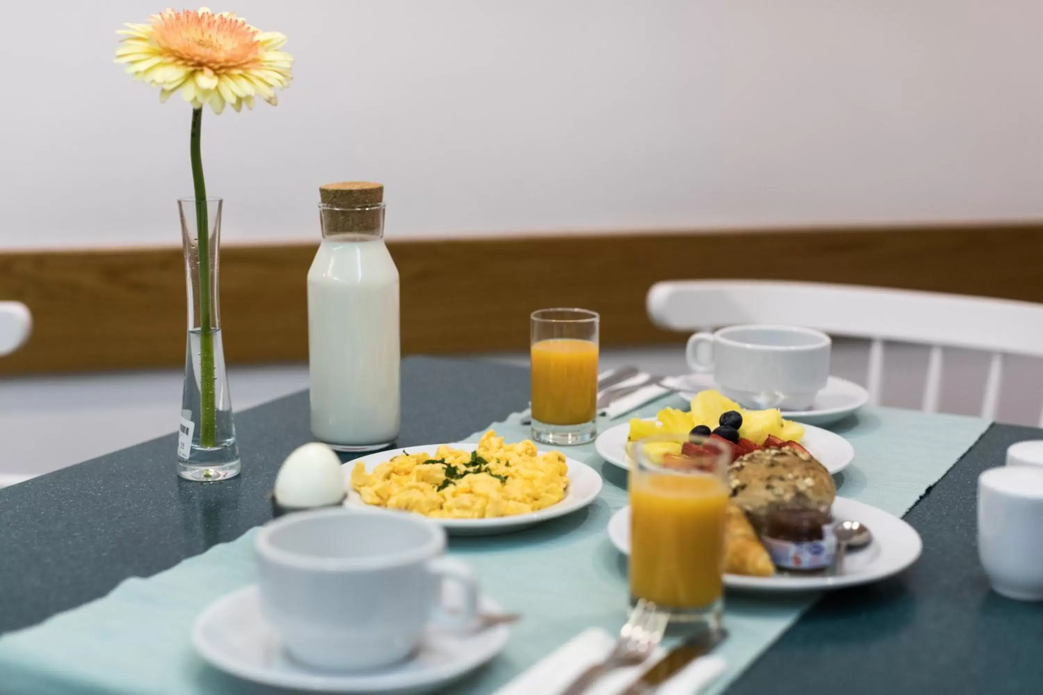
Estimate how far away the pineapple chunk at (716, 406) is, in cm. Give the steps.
Endpoints: (690, 410), (740, 410)
Actual span ≈ 5.5 cm
Span in pixels = 740 - 690 = 50 px
Focal length ≈ 1150 px
Distance from the camera = focal length · actual span / span in pixels = 1150 · 5.5 / 50 = 126.5 cm
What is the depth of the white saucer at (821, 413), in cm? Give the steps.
Endpoints: (689, 401), (858, 384)
Actual span ≈ 21.6 cm
Span in pixels = √((858 - 689)² + (401 - 384)²) = 170 px
Distance from the camera = focal length · actual span / span in pixels = 1150 · 21.6 / 170 = 146.1 cm
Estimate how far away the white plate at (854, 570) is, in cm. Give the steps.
Endpoints: (613, 546), (920, 536)
Actual span ≈ 25.1 cm
Span in pixels = √((920 - 613)² + (546 - 536)²) = 307 px
Distance from the camera = focal length · actual span / span in pixels = 1150 · 25.1 / 307 = 94.0 cm
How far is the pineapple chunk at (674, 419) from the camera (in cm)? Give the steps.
Endpoints: (656, 423), (697, 424)
Actual span ≈ 4.3 cm
Span in pixels = √((697 - 656)² + (424 - 423)²) = 41 px
Distance from the camera = focal length · actual span / span in pixels = 1150 · 4.3 / 41 = 120.6 cm
